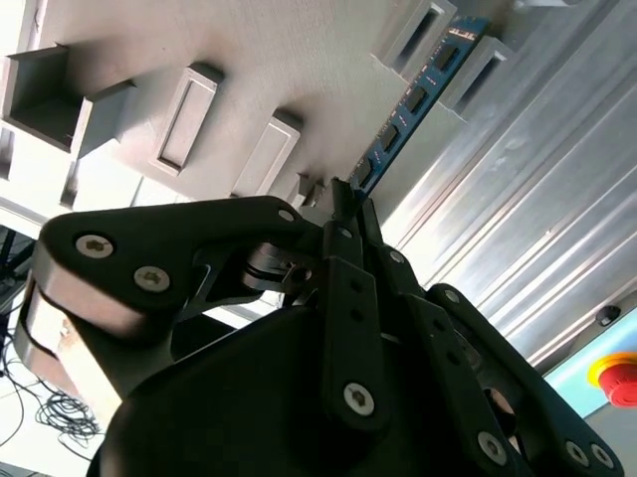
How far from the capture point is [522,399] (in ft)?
0.32

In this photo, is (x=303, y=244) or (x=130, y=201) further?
(x=130, y=201)

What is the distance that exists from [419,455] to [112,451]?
1.97 inches

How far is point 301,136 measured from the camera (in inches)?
8.58

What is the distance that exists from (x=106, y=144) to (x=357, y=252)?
0.588ft

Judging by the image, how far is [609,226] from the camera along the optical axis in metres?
0.25

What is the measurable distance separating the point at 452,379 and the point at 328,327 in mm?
27

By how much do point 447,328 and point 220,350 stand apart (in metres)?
0.06

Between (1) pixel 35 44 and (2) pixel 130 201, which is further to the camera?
(2) pixel 130 201

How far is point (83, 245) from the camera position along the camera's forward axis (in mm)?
75

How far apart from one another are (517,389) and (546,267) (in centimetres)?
20.1

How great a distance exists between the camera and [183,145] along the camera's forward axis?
21.3 cm

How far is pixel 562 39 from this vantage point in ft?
0.64

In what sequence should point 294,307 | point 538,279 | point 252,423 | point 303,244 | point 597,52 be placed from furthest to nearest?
point 538,279, point 597,52, point 303,244, point 294,307, point 252,423

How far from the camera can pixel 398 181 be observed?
9.14 inches

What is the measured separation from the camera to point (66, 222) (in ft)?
0.26

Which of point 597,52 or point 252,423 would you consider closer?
point 252,423

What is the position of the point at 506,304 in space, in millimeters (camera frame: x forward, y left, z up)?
(286, -137, -50)

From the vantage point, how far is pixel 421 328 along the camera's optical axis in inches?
3.64

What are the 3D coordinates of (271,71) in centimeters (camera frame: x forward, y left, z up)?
(20.0, 2.3, 8.4)

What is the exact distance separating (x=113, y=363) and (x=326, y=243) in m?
0.06

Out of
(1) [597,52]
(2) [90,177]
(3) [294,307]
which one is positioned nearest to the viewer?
(3) [294,307]

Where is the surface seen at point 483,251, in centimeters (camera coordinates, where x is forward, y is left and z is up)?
(26.2, -11.0, -1.1)
